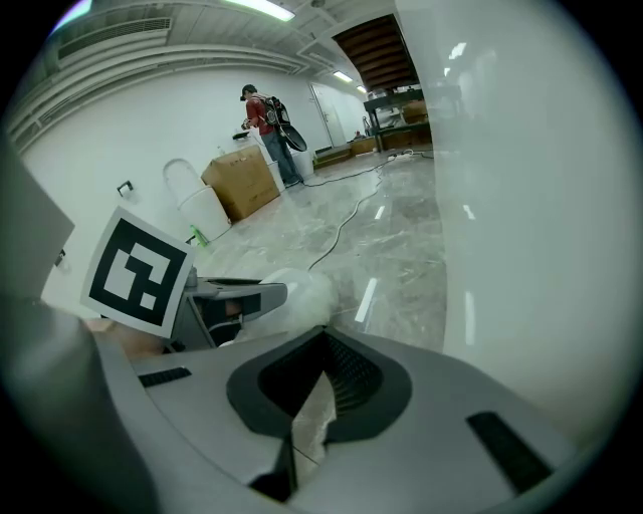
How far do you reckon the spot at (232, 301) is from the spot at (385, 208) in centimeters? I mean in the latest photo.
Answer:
58.1 cm.
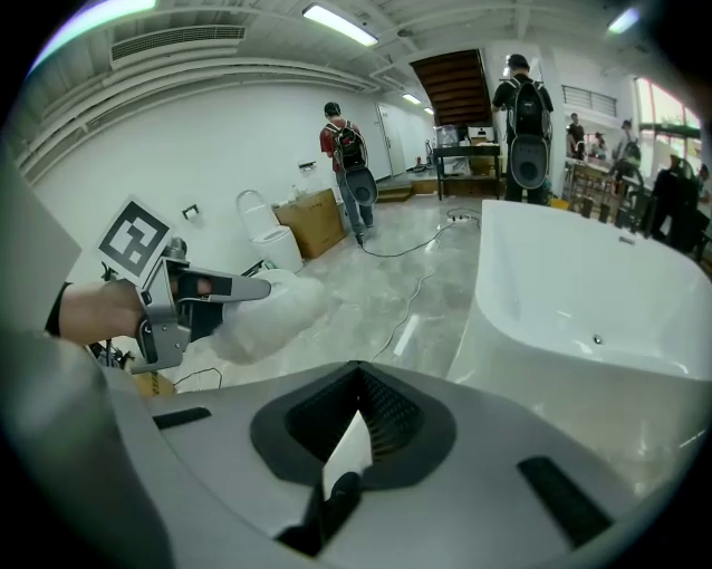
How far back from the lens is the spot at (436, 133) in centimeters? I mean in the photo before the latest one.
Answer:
27.7 cm.
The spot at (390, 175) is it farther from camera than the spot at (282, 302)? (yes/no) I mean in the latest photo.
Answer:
Yes.
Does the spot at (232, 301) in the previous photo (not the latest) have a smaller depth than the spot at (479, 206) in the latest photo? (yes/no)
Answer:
Yes.
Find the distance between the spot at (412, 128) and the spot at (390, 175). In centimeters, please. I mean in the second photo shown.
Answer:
251.3 cm.
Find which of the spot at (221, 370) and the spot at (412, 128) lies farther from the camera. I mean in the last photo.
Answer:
The spot at (412, 128).
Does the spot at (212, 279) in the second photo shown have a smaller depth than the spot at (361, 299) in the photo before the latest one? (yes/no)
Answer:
Yes.
